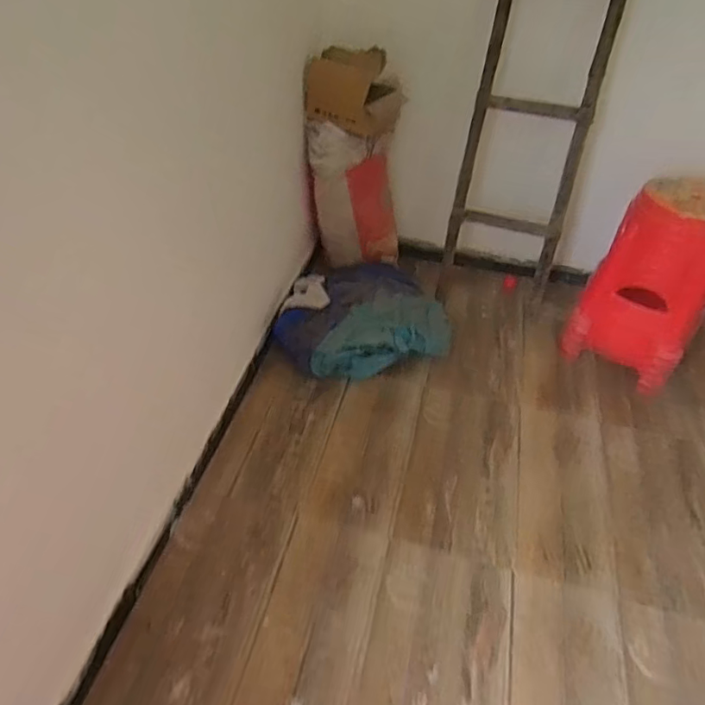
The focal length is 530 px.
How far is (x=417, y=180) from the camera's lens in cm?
214.4

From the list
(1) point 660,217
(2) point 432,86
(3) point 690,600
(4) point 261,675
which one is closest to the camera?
(4) point 261,675

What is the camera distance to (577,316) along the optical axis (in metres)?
1.819

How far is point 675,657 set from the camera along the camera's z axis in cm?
118.5

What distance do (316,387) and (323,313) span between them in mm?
243

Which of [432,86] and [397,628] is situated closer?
[397,628]

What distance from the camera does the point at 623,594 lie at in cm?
129.3

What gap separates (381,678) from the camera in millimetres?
1155

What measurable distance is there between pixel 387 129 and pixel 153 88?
82.5 centimetres

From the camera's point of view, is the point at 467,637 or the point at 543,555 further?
the point at 543,555

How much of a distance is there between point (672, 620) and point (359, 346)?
1.081m

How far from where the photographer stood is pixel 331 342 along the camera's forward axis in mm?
1715

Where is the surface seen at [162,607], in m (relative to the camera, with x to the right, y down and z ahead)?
(-0.439, 0.591, 1.231)

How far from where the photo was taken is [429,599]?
1278mm

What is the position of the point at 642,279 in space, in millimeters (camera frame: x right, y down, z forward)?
(877, -222, 1613)

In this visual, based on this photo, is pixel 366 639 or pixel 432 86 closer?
pixel 366 639

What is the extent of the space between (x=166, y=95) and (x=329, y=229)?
82.9cm

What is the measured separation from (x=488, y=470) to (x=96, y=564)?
1033 millimetres

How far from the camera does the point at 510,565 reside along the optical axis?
134.2 centimetres

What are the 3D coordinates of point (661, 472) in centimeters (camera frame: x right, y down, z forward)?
(88.5, 34.3, 153.0)

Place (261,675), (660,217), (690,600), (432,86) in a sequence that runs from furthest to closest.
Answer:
(432,86), (660,217), (690,600), (261,675)

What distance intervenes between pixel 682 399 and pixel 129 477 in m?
1.642

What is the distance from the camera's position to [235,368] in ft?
5.300
